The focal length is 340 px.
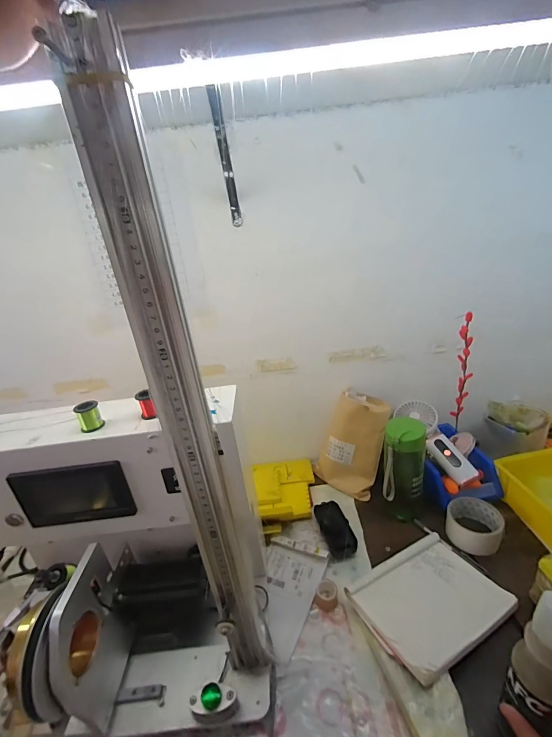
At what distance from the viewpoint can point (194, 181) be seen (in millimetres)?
577

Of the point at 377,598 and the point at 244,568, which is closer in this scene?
the point at 244,568

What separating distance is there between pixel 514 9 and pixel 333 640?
727mm

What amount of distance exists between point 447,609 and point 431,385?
400 mm

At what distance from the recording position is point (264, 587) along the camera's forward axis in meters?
0.55

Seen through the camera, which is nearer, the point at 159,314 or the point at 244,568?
the point at 159,314

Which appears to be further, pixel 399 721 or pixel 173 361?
pixel 399 721

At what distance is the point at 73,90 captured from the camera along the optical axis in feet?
0.65

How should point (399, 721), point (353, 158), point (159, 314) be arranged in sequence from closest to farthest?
point (159, 314) < point (399, 721) < point (353, 158)

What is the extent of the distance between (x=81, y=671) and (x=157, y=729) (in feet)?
0.41

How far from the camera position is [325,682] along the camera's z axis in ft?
1.46

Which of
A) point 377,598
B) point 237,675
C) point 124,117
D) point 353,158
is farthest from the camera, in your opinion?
point 353,158

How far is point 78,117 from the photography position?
20.3cm

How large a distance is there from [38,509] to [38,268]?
637 millimetres

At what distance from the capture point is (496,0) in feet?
0.90

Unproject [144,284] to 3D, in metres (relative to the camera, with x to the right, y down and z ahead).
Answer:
(-0.095, -0.061, 0.244)

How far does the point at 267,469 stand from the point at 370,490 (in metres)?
0.23

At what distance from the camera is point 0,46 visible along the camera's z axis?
0.709ft

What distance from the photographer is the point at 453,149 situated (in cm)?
60.1

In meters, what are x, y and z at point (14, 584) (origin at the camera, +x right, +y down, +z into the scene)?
(-0.468, 0.387, 0.606)

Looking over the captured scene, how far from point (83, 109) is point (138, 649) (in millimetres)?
634

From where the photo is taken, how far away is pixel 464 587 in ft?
1.67

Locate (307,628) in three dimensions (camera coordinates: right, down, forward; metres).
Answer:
(0.047, 0.386, 0.502)
